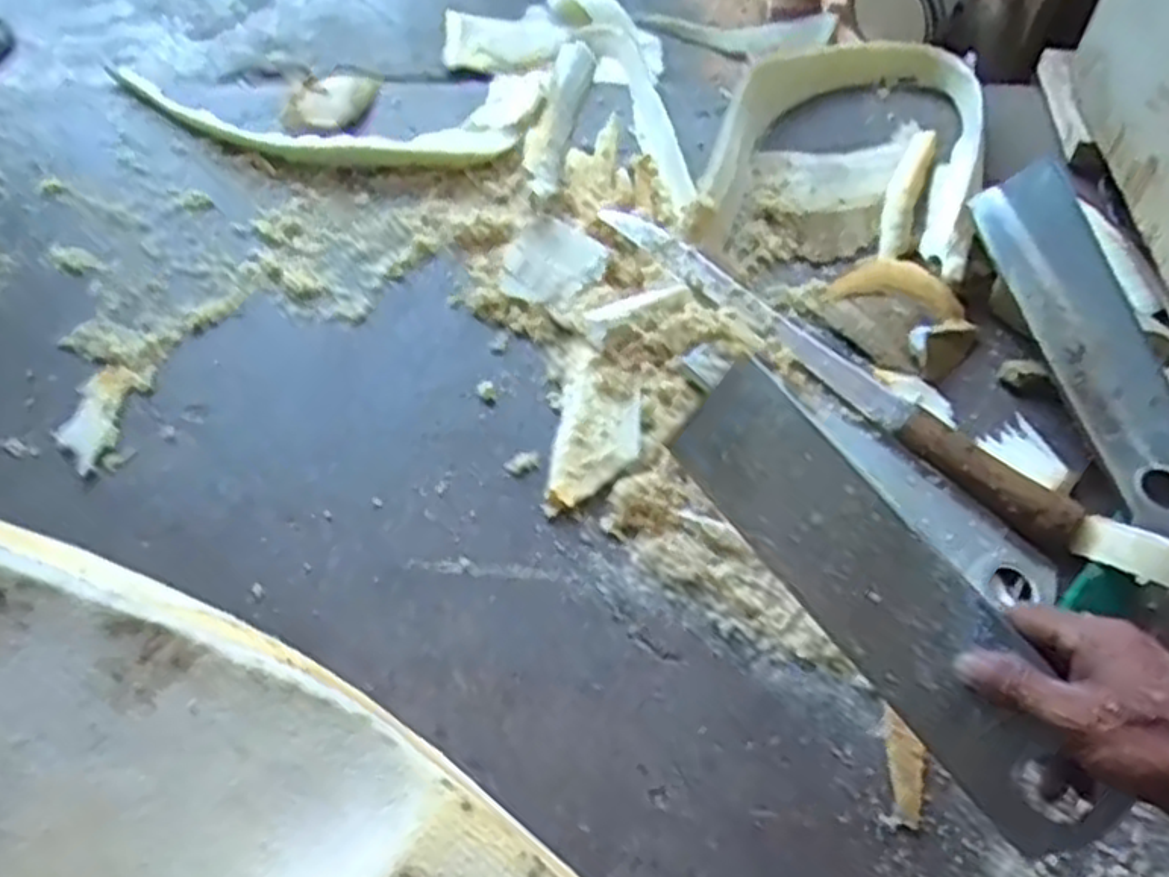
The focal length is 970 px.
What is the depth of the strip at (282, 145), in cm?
85.8
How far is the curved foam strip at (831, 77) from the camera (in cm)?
84.5
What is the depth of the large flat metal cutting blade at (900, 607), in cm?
51.9
